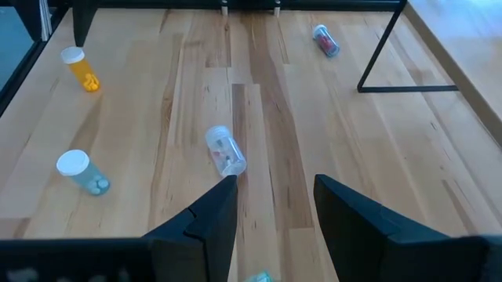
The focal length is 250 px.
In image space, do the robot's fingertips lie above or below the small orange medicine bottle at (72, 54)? In the 2D image, the robot's fingertips are below the small orange medicine bottle at (72, 54).
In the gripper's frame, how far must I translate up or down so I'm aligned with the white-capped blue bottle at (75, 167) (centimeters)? For the arm to point straight at the white-capped blue bottle at (75, 167), its up/down shift in the gripper frame is 5.3 centimeters down.
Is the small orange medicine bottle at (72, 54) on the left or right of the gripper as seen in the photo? It's left for the small orange medicine bottle at (72, 54).
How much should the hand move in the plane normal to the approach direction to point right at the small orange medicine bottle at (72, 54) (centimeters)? The sideways and vertical offset from the gripper's axis to the small orange medicine bottle at (72, 54) is 25.5 centimeters left and 4.7 centimeters up.
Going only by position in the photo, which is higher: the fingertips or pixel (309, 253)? In the photo, the fingertips appear higher than pixel (309, 253).
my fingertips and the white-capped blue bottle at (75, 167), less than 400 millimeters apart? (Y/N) Y
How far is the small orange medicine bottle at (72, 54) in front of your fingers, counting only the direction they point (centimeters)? About 25.6 centimeters along the axis.
